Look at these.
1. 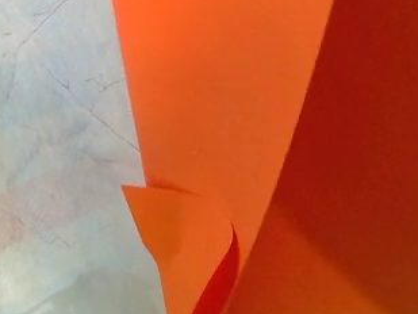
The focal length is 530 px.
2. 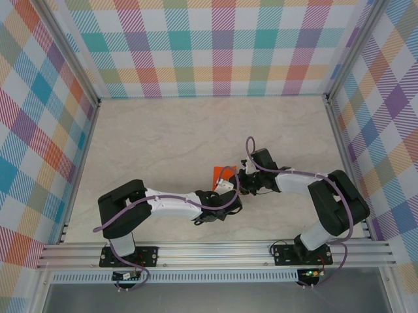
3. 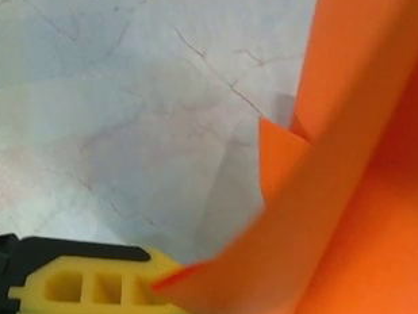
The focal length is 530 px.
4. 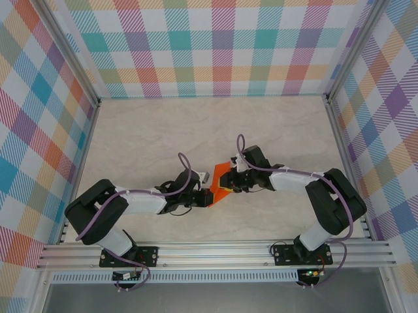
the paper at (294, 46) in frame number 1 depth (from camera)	3.8 inches
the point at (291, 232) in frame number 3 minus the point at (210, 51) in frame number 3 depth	-1.2 inches
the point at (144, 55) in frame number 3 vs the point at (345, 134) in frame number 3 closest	The point at (345, 134) in frame number 3
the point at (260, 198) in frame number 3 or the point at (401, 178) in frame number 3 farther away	The point at (260, 198) in frame number 3
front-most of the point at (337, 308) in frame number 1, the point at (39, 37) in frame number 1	The point at (337, 308) in frame number 1
